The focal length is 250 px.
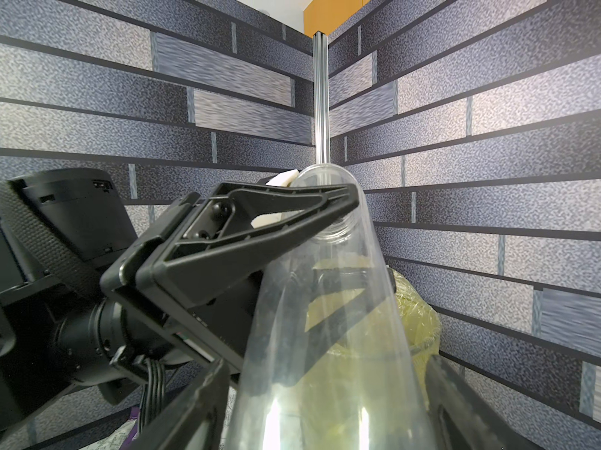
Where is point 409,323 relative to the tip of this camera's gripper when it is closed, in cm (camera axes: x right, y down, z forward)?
(17.9, 10.8, 32.4)

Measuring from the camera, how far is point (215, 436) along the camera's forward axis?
9.1 cm

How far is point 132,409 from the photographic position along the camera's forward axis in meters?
0.60

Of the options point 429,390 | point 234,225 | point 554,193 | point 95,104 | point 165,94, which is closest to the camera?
point 429,390

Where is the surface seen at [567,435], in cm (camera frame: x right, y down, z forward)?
(44.1, 32.6, 37.2)

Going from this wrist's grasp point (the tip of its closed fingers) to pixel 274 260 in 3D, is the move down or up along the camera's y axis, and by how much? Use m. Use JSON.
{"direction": "up", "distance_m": 0.037}

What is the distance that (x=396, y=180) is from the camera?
62.3 cm

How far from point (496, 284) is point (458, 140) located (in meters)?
0.28

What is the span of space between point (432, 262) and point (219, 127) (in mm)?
609

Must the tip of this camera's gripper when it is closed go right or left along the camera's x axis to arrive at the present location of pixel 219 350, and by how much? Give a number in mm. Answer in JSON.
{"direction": "left", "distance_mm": 48}

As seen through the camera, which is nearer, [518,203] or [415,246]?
[518,203]

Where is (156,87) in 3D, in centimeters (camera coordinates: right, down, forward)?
(-31.3, -28.1, 58.9)

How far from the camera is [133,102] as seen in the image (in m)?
0.57

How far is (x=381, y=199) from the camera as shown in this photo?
0.67 m

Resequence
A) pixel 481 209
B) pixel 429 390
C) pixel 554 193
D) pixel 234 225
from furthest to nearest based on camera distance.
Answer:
pixel 481 209 → pixel 554 193 → pixel 234 225 → pixel 429 390

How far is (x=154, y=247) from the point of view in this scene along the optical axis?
12.3 cm

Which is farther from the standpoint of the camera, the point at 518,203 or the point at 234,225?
the point at 518,203

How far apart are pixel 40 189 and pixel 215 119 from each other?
1.826ft

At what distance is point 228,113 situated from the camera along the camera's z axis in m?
0.68

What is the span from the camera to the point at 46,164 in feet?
1.67

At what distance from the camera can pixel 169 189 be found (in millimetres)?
616

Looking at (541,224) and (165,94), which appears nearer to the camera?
(541,224)

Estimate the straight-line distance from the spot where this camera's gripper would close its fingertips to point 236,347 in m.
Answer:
0.05

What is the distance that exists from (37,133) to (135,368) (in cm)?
56.0

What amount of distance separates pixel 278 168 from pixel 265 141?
0.257ft

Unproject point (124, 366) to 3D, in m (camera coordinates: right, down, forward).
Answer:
(-0.098, 0.074, 0.151)

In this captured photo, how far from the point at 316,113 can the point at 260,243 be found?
79.7 cm
